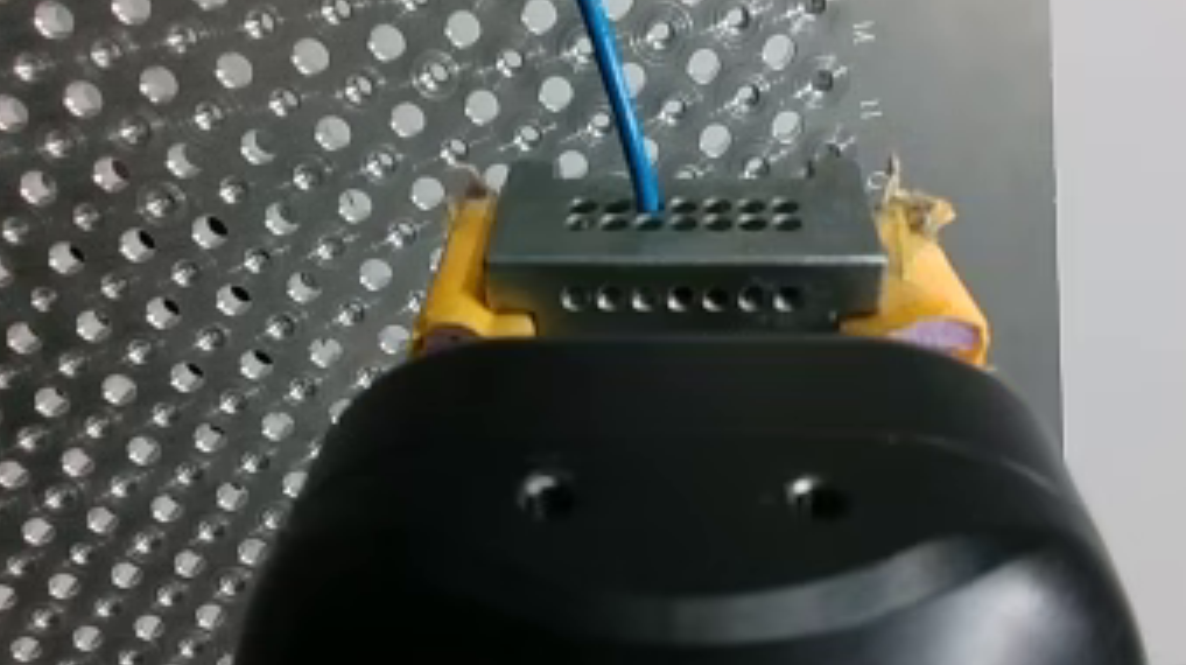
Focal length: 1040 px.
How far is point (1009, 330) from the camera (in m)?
0.31
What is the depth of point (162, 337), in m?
0.30
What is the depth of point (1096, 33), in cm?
28.5
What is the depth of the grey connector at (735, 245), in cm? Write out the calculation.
Physical size ~ 4.8 cm
Endpoints: (488, 245), (879, 245)
Size in pixels = 879 - 488 = 391 px
Depth = focal length * physical size / size in pixels = 1040 * 4.8 / 391 = 12.8 cm
